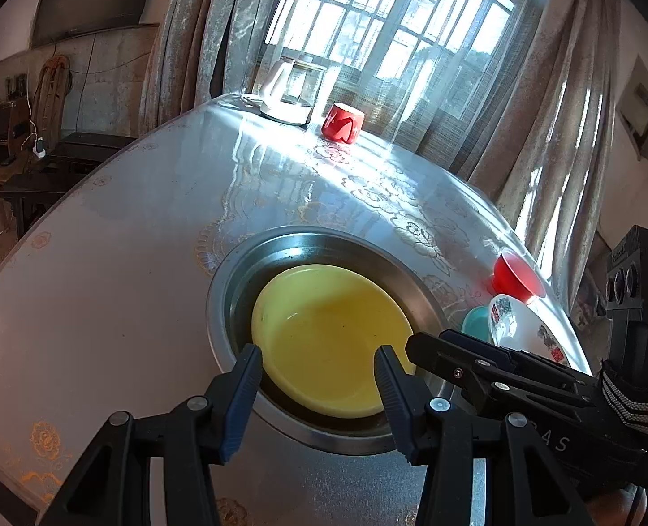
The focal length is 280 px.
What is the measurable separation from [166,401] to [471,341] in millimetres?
200

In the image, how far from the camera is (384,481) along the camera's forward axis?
0.144 meters

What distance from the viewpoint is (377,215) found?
40.9 centimetres

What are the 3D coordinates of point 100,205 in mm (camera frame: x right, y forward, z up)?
(-248, 228, 69)

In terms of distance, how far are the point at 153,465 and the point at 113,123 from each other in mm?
1595

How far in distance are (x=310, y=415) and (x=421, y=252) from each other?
302 millimetres

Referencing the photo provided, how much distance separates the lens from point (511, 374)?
0.313 feet

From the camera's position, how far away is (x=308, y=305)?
8.37 inches

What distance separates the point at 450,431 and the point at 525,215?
1.176 meters

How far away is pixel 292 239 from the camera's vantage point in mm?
211

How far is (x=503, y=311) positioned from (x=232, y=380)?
1.017ft

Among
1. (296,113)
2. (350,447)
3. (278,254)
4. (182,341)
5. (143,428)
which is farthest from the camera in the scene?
(296,113)

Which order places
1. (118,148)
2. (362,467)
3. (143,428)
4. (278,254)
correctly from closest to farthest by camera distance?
(143,428), (362,467), (278,254), (118,148)

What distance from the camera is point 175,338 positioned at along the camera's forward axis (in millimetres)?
171

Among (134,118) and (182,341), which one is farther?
(134,118)

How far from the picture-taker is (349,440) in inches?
4.41

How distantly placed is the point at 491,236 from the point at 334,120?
0.463m

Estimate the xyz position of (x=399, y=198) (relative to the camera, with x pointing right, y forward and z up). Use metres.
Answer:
(0.141, 0.496, 0.122)

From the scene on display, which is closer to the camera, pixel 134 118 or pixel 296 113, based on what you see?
pixel 296 113

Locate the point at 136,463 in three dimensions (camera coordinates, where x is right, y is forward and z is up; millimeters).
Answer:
(-53, 49, -57)

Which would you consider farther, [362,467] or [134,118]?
[134,118]

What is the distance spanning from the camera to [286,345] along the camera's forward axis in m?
0.192

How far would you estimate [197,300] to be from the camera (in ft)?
0.656
